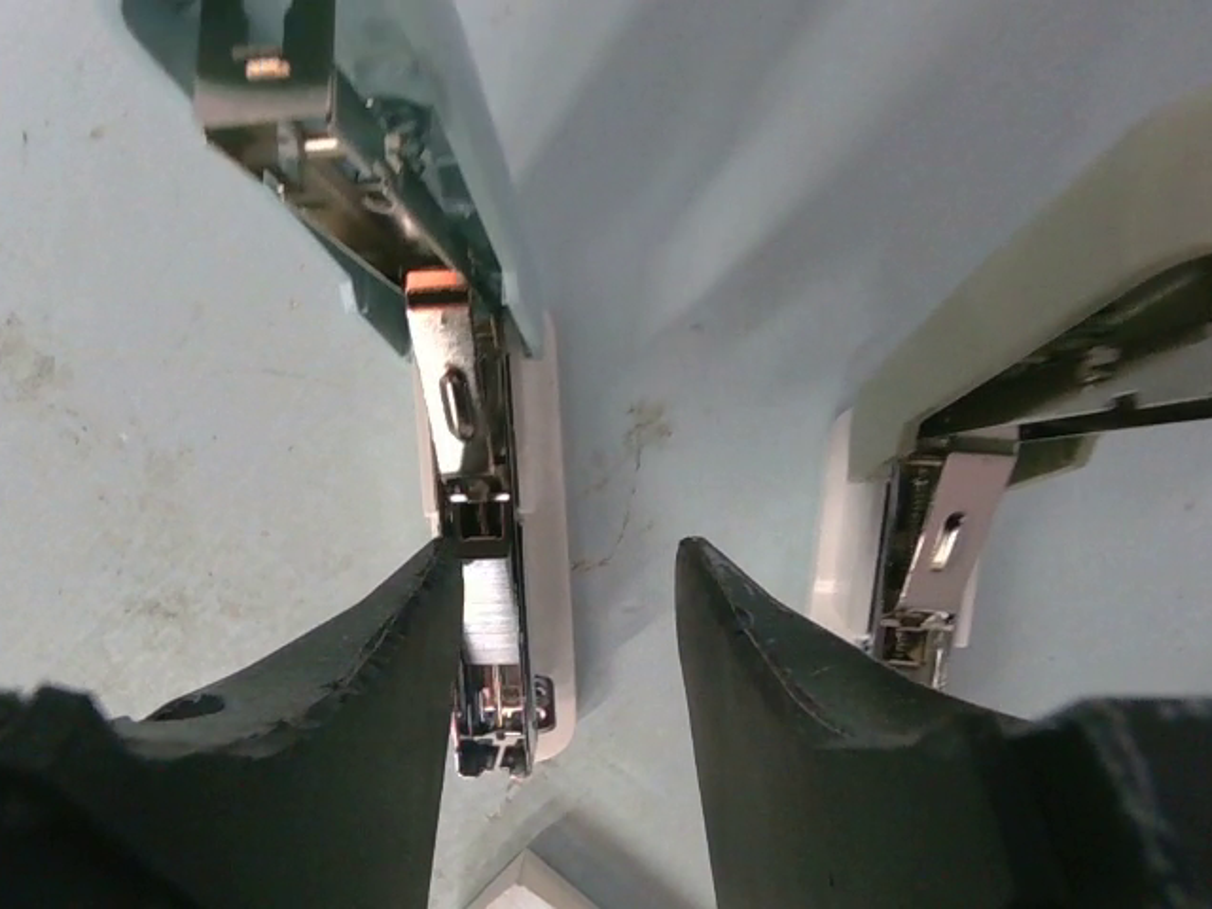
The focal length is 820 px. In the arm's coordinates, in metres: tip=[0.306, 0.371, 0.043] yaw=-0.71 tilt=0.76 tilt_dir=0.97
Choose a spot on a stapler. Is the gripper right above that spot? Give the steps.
Stapler: at (330, 86)
Going straight down, the gripper lands at: (583, 514)
Gap right in the image ≈ -0.010 m
Gap up in the image ≈ 0.060 m
Image right, in the arm's axes = (cos(yaw), sin(yaw)) = (cos(-0.71), sin(-0.71)) = (0.758, -0.652)
Image up, in the arm's axes = (-sin(yaw), cos(yaw)) = (0.652, 0.758)
Move = gap right × image right + gap up × image up = -0.010 × (0.758, -0.652) + 0.060 × (0.652, 0.758) = (0.032, 0.052) m
Goal = tip + move = (0.306, 0.371) + (0.032, 0.052) = (0.338, 0.423) m
Distance to move = √(0.032² + 0.052²) = 0.061 m
Lined up (within 0.02 m)? 0.061 ≥ 0.02, so no
